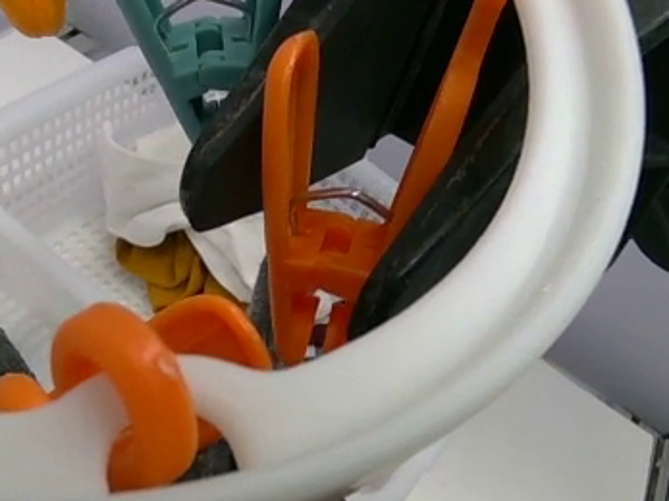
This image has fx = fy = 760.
**Could you check which is nearer to the camera, the surface at column 606, row 83 or the surface at column 249, row 145?
1) the surface at column 249, row 145 2) the surface at column 606, row 83**
2

**Could you check which is nearer to the camera, the surface at column 380, row 405 or the surface at column 74, row 135?
1) the surface at column 74, row 135 2) the surface at column 380, row 405**
2

**Could you check which is nearer to the camera, the surface at column 191, row 394 or the surface at column 292, row 87?
1) the surface at column 191, row 394 2) the surface at column 292, row 87**
1

**What's the length of the vector from the surface at column 380, row 405 to the surface at column 606, row 83?
1) 2.6 centimeters 2) 0.9 centimeters 3) 4.4 centimeters 4) 1.5 centimeters**
3

**What's the depth to the surface at column 656, row 316?
1) 33.1 centimeters 2) 68.9 centimeters**
2

**Distance from the surface at column 292, row 87 to the surface at column 249, row 145?
1) 2.3 centimeters 2) 1.1 centimeters**
2

